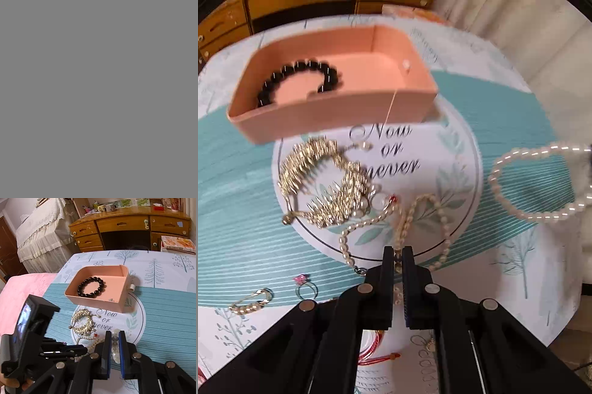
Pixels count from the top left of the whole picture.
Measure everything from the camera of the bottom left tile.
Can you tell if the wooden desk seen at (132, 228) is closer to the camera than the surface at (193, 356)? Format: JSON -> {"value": false}
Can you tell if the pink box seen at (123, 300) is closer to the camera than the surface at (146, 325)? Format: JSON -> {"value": false}
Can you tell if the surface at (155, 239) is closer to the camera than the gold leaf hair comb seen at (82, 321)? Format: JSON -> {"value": false}
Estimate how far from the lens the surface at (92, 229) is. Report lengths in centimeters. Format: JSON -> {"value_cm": 97.4}
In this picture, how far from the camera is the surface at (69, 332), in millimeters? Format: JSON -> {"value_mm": 293}
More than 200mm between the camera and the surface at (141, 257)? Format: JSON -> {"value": true}
